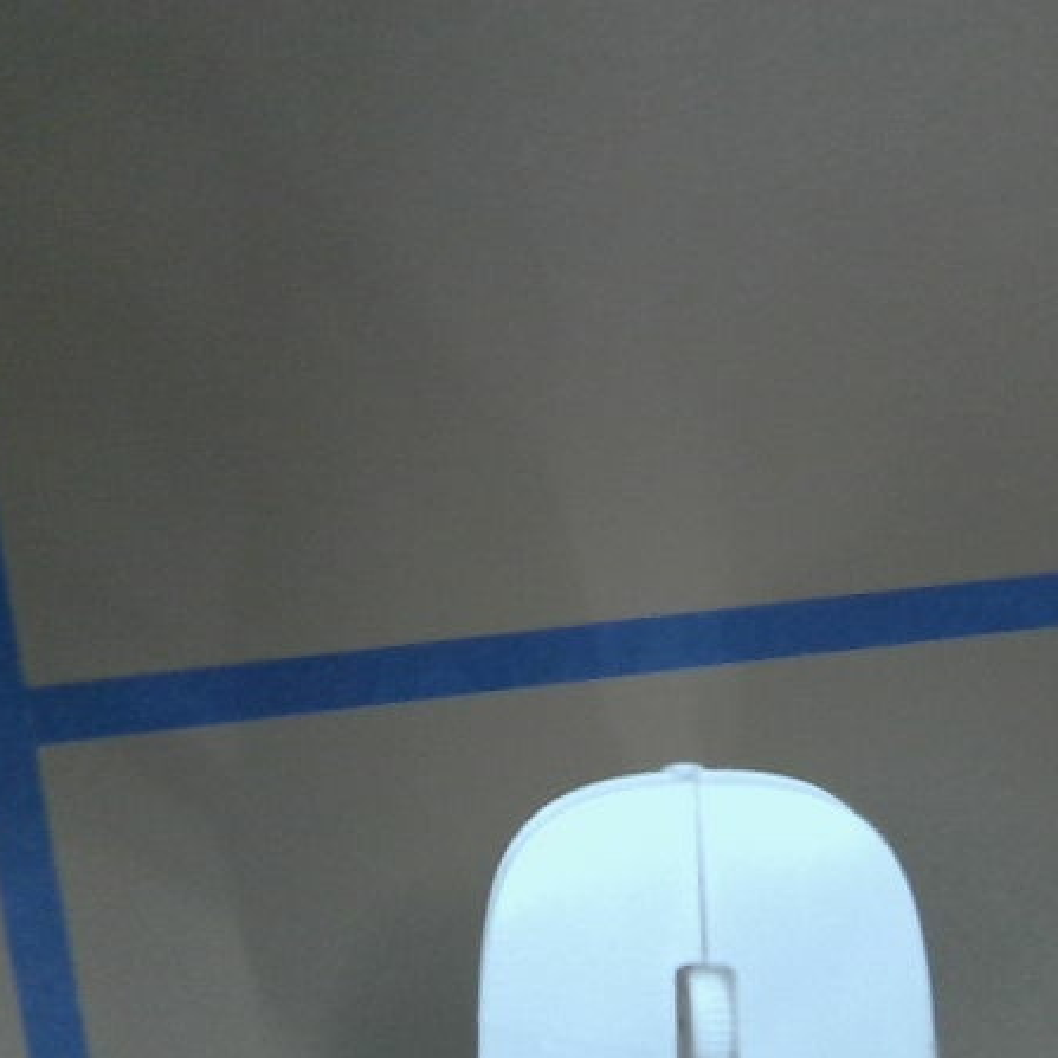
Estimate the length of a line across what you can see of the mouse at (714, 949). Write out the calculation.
True span ~ 5.5 cm
Endpoints: (481, 949), (924, 949)
Span in the image = 924 - 481 = 443 px
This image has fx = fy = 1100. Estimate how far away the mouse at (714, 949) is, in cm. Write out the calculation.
Distance = focal length * true span / span in the image = 1100 * 5.5 / 443 = 13.7 cm
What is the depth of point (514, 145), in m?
0.171
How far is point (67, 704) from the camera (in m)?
0.178
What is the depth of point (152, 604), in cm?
17.7
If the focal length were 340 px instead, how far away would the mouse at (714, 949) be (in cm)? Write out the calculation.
Distance = focal length * true span / span in the image = 340 * 5.5 / 443 = 4.2 cm
